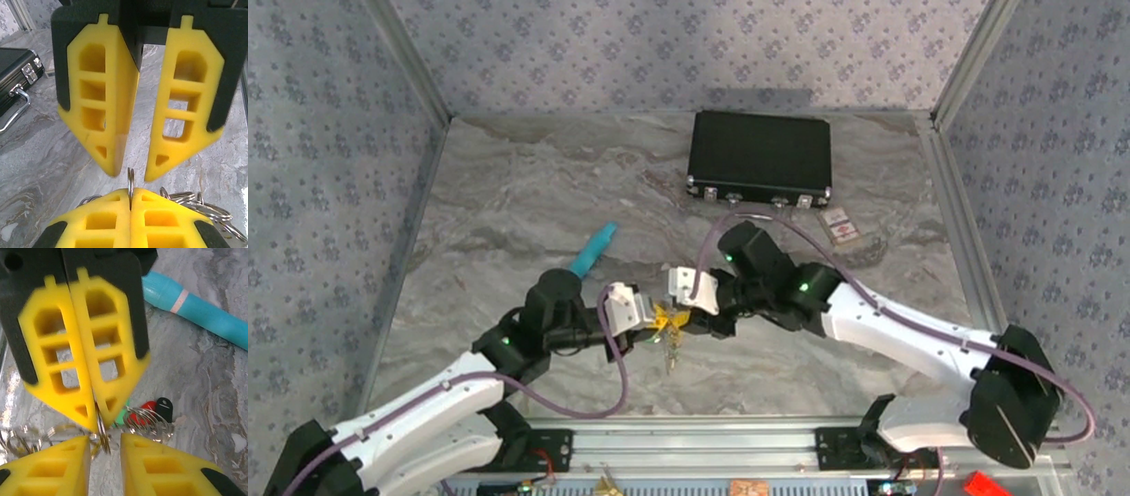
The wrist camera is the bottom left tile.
Estimate the left/right move needed to align the gripper with the red tag located at (143, 415). Answer: Right by 4.5 centimeters
Distance from the jaw tips to the red tag located at (143, 415) along the approach axis? Answer: 13.1 centimeters
